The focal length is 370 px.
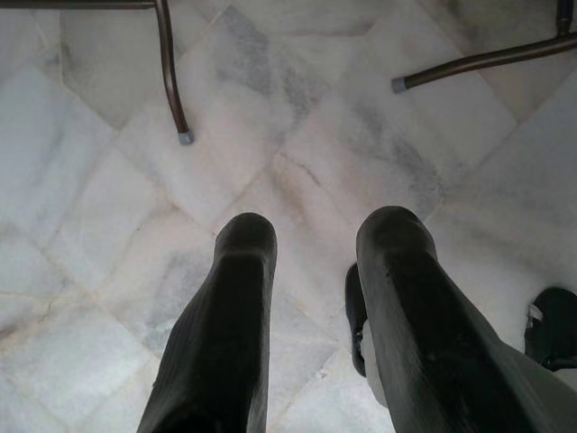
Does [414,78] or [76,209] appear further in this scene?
[76,209]

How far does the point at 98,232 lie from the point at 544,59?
846 mm

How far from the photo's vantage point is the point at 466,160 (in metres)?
0.61

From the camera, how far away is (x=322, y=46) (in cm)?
64.1

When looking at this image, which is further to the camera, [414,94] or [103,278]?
[103,278]

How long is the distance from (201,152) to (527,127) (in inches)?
22.19

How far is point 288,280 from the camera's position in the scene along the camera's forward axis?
636 mm

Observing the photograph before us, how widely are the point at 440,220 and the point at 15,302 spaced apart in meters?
0.81

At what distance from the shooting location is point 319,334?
62.6 cm

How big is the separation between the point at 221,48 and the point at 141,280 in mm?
456

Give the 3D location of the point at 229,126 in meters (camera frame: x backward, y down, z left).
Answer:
(-0.656, -0.163, 0.112)

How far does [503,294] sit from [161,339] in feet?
1.97

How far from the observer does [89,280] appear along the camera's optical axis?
2.233 feet

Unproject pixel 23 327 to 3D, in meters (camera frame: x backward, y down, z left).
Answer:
(-0.695, 0.215, 0.520)

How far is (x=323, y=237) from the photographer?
24.84 inches

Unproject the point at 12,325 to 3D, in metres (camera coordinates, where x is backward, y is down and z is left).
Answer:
(-0.698, 0.212, 0.546)

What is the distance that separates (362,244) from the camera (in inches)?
3.85

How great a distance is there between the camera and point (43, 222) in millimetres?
698

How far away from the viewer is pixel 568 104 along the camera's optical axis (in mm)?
587

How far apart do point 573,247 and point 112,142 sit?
0.83 m
